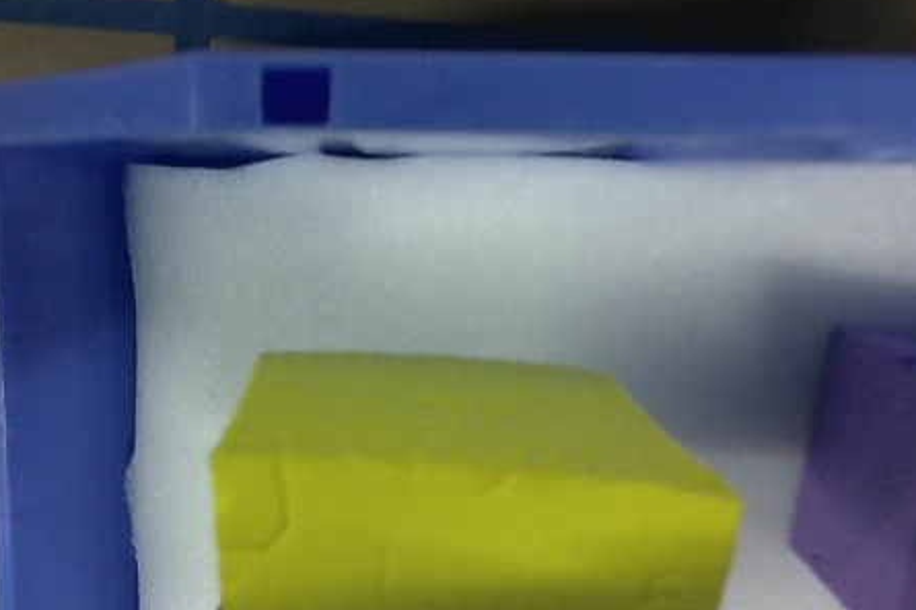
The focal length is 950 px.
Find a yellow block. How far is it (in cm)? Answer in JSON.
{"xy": [466, 547], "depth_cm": 10.7}
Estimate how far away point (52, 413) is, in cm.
22.9
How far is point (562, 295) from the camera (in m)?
0.248
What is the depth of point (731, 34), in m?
0.268
